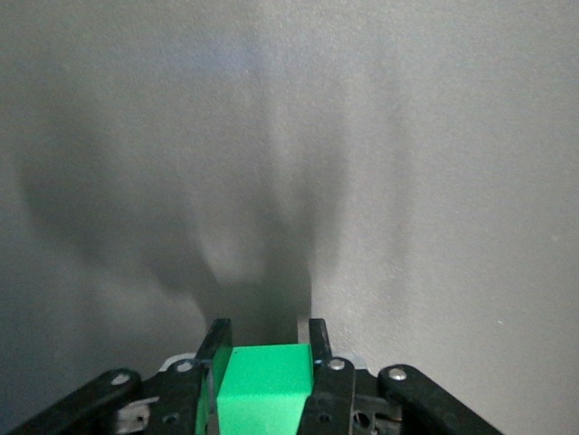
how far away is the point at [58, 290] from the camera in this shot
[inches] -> 6.5 in
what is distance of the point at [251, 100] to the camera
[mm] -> 148 mm
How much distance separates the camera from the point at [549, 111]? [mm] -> 157 mm
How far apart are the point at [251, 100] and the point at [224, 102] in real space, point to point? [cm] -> 1.2 cm
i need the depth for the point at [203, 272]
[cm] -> 16.7 cm
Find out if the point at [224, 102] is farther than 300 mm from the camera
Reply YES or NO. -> NO
